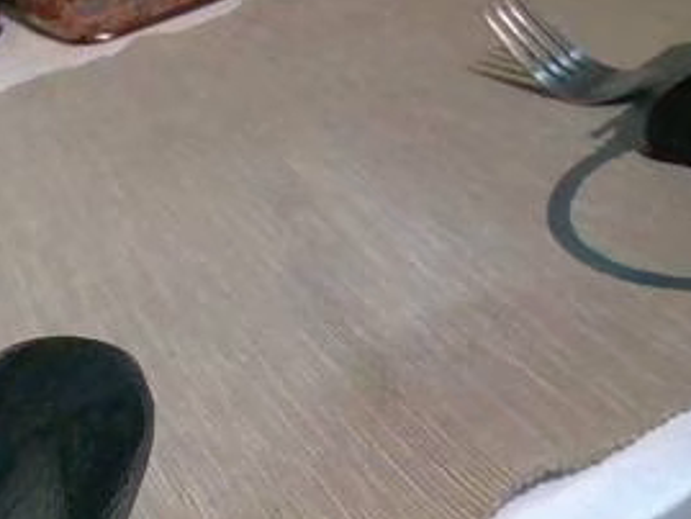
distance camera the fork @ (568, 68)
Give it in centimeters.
35.7 centimeters.
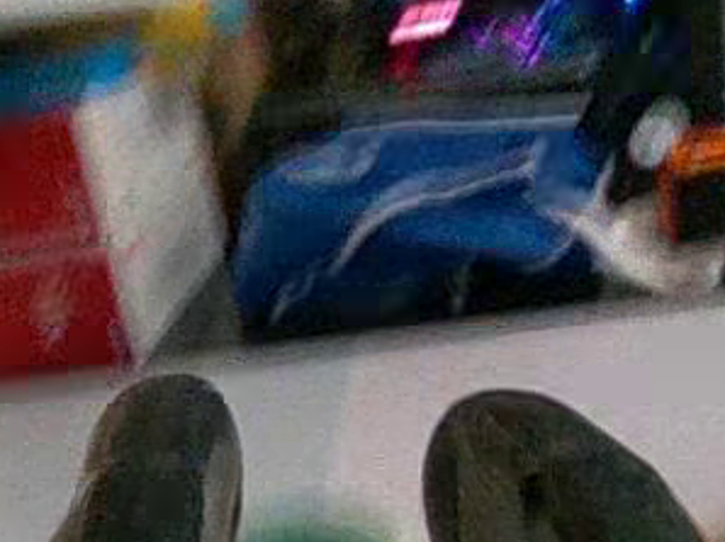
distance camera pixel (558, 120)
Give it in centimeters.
81.1 centimeters.
